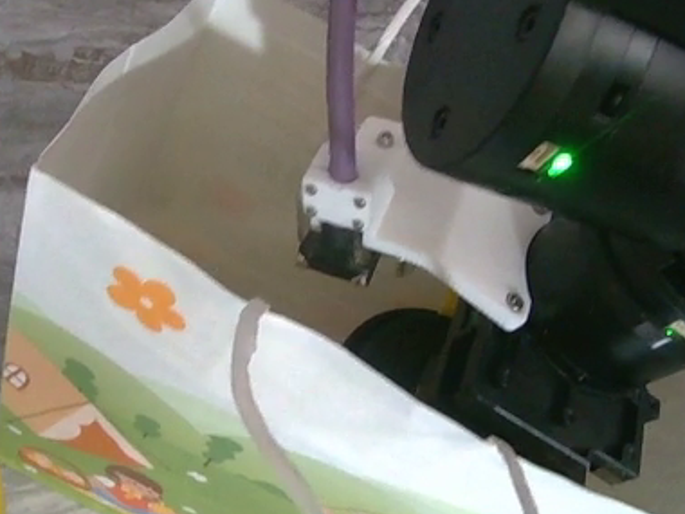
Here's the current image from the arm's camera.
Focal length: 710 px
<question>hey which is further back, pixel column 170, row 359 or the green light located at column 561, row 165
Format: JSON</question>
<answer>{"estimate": "pixel column 170, row 359"}</answer>
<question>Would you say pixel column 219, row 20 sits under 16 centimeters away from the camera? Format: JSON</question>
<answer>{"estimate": false}</answer>
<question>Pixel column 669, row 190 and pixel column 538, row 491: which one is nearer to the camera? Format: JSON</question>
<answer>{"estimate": "pixel column 669, row 190"}</answer>
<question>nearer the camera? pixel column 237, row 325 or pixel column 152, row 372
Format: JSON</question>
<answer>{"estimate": "pixel column 237, row 325"}</answer>
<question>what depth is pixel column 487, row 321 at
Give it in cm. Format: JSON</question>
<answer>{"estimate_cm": 21.4}</answer>
